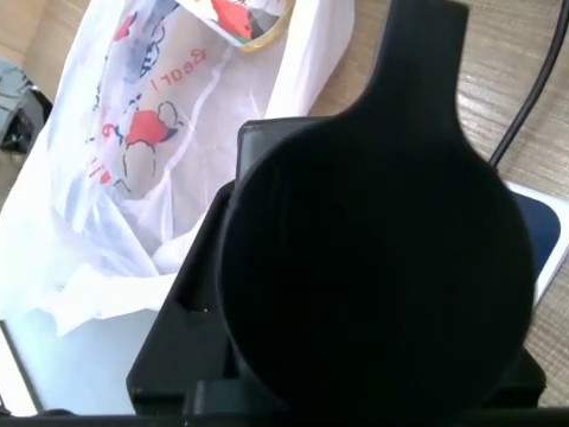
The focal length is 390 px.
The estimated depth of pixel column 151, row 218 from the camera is 14.6 in.
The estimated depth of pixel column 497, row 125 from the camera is 8.8 in.
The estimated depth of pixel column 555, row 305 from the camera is 7.9 in.
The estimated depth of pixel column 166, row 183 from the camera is 14.4 in.
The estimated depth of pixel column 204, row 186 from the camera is 13.4 in.
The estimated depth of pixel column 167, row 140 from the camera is 14.8 in.
